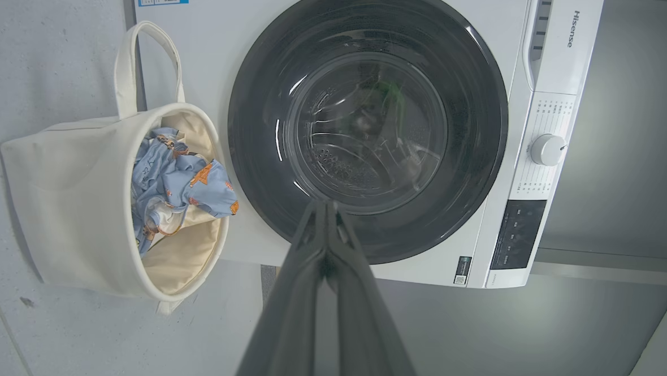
The spot at (444,80) and the spot at (349,139): which of them is farther from the lens? The spot at (349,139)
Say which is more distant from the camera: the spot at (288,173) or the spot at (433,56). The spot at (288,173)
I want to know how far the spot at (328,178) is from the camera. Roughly is fine. 0.54 metres
Check whether the distance from the camera to the spot at (338,107) is below 0.67 metres. (yes/no) Yes
Compute the depth of the spot at (263,169) in camera coordinates. Roughly is fine. 0.52 metres
Quick check: how far is the spot at (328,178) from the spot at (433,56)? Roughly is fine. 0.28 metres
